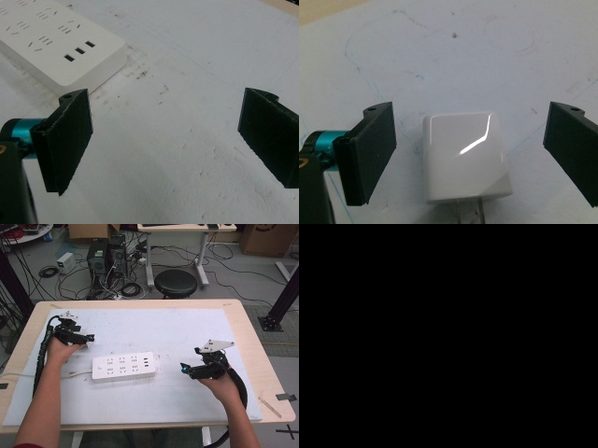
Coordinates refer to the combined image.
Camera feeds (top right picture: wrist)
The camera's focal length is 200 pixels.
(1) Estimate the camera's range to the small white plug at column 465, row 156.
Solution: 112 mm.
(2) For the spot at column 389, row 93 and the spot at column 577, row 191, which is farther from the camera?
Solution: The spot at column 389, row 93.
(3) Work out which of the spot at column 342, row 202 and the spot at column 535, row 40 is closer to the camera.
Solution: The spot at column 342, row 202.
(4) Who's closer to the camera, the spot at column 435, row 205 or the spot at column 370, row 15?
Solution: The spot at column 435, row 205.
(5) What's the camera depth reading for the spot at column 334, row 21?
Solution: 199 mm.
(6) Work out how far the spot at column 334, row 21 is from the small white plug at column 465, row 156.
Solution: 186 mm.
